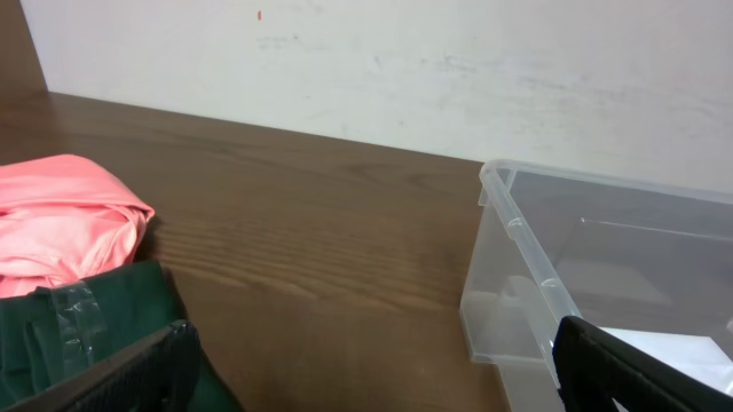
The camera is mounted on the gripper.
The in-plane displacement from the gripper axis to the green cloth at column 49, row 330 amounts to 17.3 centimetres to the left and 7.7 centimetres down.
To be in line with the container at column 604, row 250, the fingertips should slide 20.7 centimetres to the right.
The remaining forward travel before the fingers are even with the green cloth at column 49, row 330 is 7.9 centimetres.
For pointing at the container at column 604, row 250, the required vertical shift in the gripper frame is down.
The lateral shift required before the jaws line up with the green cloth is 17.3 centimetres to the left.
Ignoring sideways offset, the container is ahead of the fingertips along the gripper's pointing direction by 20.4 centimetres.
